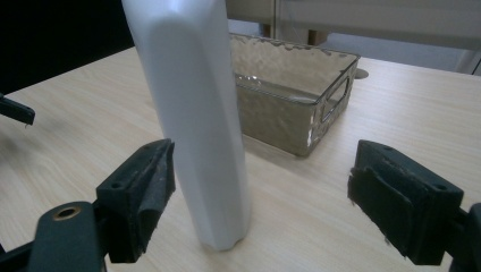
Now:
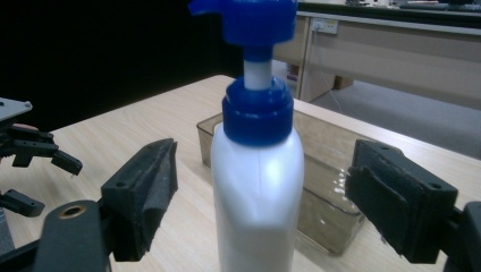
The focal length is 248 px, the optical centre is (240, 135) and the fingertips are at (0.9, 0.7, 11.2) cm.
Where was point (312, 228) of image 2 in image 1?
[277, 137]
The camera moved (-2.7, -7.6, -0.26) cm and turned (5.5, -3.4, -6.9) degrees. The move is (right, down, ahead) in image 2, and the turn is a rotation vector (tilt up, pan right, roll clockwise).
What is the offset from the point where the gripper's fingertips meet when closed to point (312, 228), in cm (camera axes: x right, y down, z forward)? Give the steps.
In image 1: (277, 137)
Lens distortion: small
Corrected for the turn = (277, 137) rotated by (-5.5, 3.4, 6.9) degrees = (290, 166)
Shift in y = 166 − 228 = -62 px
Pixels from centre = 166 − 135 = 31 px
Depth = (focal length × move down − pixels from centre × move ahead) / shift = (248 × (-7.6) − 31 × (-0.26)) / (-62) = (-1884.8 − (-8.06)) / (-62) = -1876.74 / (-62) = 30.3 cm
Right of the camera ≈ 8.9 cm
Down from the camera ≈ 11.4 cm
Offset = (right, down, depth) − fingertips = (8.9, 11.4, 30.3) − (0.9, 0.7, 11.2) = (8.0, 10.7, 19.1) cm
Between the fingers? no
